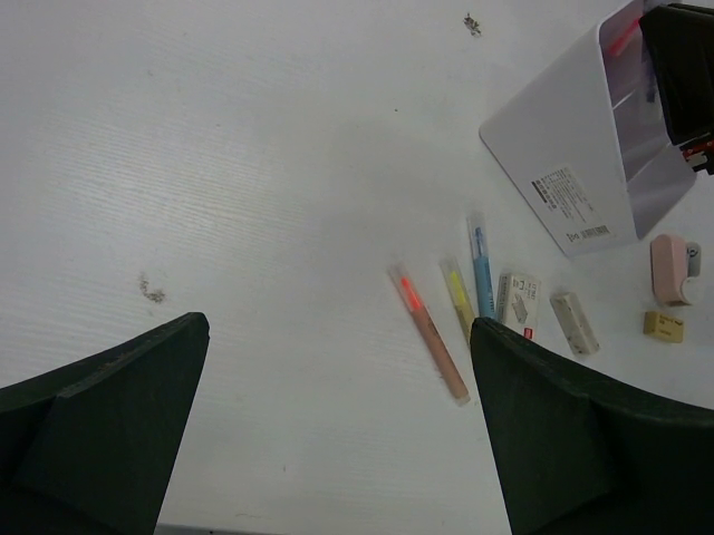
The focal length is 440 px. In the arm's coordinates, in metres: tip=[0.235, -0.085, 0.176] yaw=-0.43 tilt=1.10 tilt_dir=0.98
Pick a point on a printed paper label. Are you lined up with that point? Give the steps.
Printed paper label: pixel (575, 206)
Going straight down, the gripper lands at: (272, 340)
Error right in the image ≈ 0.225 m
Error up in the image ≈ 0.107 m
Image right, in the arm's axes = (cos(yaw), sin(yaw)) = (cos(-0.43), sin(-0.43)) = (0.909, -0.417)
Image up, in the arm's axes = (-sin(yaw), cos(yaw)) = (0.417, 0.909)
Move = error right × image right + error up × image up = 0.225 × (0.909, -0.417) + 0.107 × (0.417, 0.909) = (0.249, 0.003) m
Target = tip + move = (0.235, -0.085) + (0.249, 0.003) = (0.484, -0.082) m
Distance to move = √(0.249² + 0.003²) = 0.249 m
Lined up (within 0.02 m)? 0.249 ≥ 0.02, so no
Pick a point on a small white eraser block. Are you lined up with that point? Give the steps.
Small white eraser block: pixel (575, 324)
Going straight down, the gripper lands at: (272, 340)
Error right in the image ≈ 0.243 m
Error up in the image ≈ 0.017 m
Image right, in the arm's axes = (cos(yaw), sin(yaw)) = (cos(-0.43), sin(-0.43)) = (0.909, -0.417)
Image up, in the arm's axes = (-sin(yaw), cos(yaw)) = (0.417, 0.909)
Move = error right × image right + error up × image up = 0.243 × (0.909, -0.417) + 0.017 × (0.417, 0.909) = (0.228, -0.086) m
Target = tip + move = (0.235, -0.085) + (0.228, -0.086) = (0.463, -0.171) m
Distance to move = √(0.228² + (-0.086)²) = 0.244 m
Lined up (within 0.02 m)? 0.244 ≥ 0.02, so no
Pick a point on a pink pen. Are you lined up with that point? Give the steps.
Pink pen: pixel (430, 334)
Going straight down, the gripper lands at: (272, 340)
Error right in the image ≈ 0.117 m
Error up in the image ≈ 0.006 m
Image right, in the arm's axes = (cos(yaw), sin(yaw)) = (cos(-0.43), sin(-0.43)) = (0.909, -0.417)
Image up, in the arm's axes = (-sin(yaw), cos(yaw)) = (0.417, 0.909)
Move = error right × image right + error up × image up = 0.117 × (0.909, -0.417) + 0.006 × (0.417, 0.909) = (0.109, -0.043) m
Target = tip + move = (0.235, -0.085) + (0.109, -0.043) = (0.344, -0.128) m
Distance to move = √(0.109² + (-0.043)²) = 0.117 m
Lined up (within 0.02 m)? 0.117 ≥ 0.02, so no
